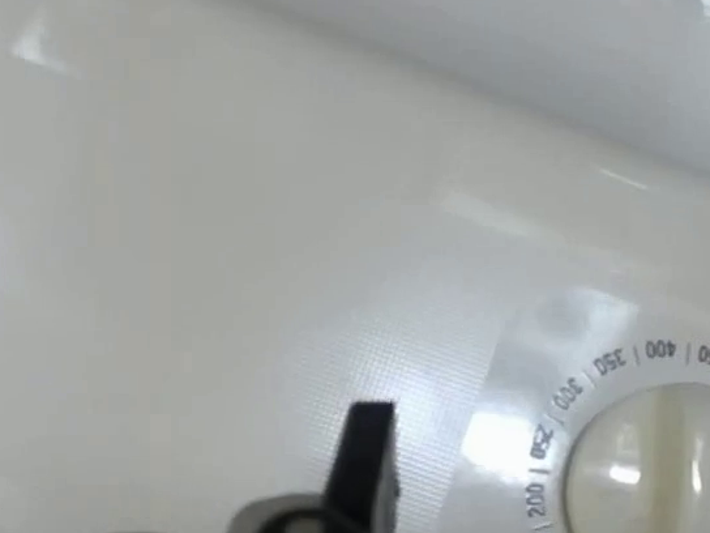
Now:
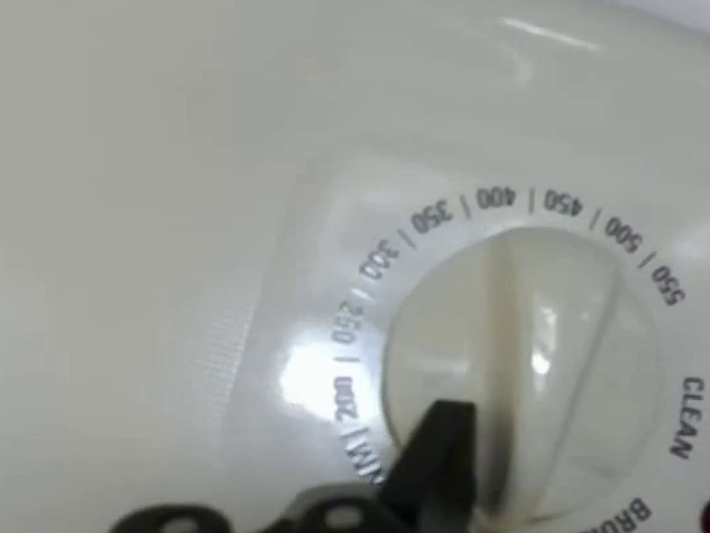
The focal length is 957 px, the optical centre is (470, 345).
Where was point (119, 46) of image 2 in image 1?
[382, 214]
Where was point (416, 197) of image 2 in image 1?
[598, 344]
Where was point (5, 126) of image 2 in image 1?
[296, 271]
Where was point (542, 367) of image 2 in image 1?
[695, 491]
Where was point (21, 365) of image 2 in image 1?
[296, 455]
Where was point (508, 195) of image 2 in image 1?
[669, 347]
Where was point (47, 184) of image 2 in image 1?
[323, 318]
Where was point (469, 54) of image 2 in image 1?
[647, 233]
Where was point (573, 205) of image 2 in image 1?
out of view
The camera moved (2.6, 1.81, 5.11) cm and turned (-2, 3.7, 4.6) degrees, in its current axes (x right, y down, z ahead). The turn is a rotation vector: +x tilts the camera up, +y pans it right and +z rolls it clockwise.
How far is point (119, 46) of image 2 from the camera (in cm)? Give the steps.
Match in image 1: (382, 214)
Lens distortion: small
Corrected for the turn = (382, 214) rotated by (2, -3.7, -4.6) degrees = (307, 189)
Disparity in x = 307 - 119 = 188 px
Pixels from centre = 307 - 470 = -163 px
Depth = (focal length * move right - pixels from centre * move ahead) / disparity = (957 * 2.6 - (-163) * 5.11) / 188 = (2488.2 - (-832.93)) / 188 = 3321.13 / 188 = 17.7 cm
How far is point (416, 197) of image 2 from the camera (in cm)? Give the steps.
Match in image 1: (598, 344)
Lens distortion: small
Corrected for the turn = (598, 344) rotated by (2, -3.7, -4.6) degrees = (534, 303)
Disparity in x = 534 - 416 = 118 px
Pixels from centre = 534 - 470 = 64 px
Depth = (focal length * move right - pixels from centre * move ahead) / disparity = (957 * 2.6 - 64 * 5.11) / 118 = (2488.2 - 327.04) / 118 = 2161.16 / 118 = 18.3 cm
